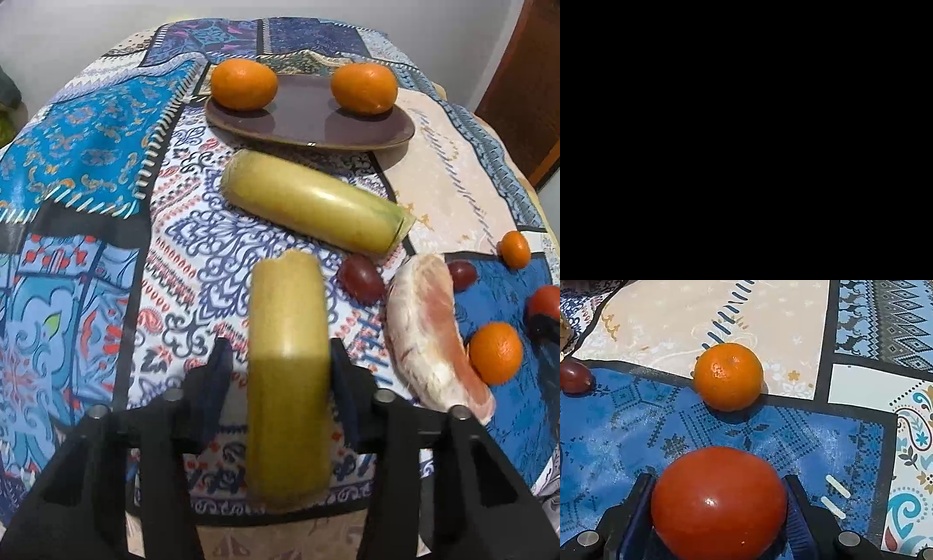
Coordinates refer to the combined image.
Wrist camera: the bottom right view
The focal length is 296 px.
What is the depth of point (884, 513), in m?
0.107
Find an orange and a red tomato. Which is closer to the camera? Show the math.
Orange: pixel (729, 376), depth ≈ 13.3 cm
Red tomato: pixel (720, 508), depth ≈ 8.7 cm
Compare the depths: 8.7 < 13.3
Answer: red tomato
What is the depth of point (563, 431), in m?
0.153
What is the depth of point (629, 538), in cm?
7.8
